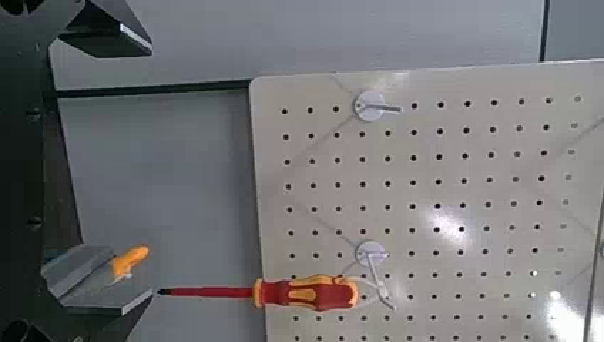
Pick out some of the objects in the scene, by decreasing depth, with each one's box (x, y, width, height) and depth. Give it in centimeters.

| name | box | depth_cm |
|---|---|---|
| white pegboard hook | [355, 241, 41, 70] | 37.0 |
| beige metal pegboard | [251, 61, 353, 281] | 35.3 |
| white pegboard hook | [353, 90, 50, 33] | 34.1 |
| orange plastic object | [252, 275, 107, 37] | 28.9 |

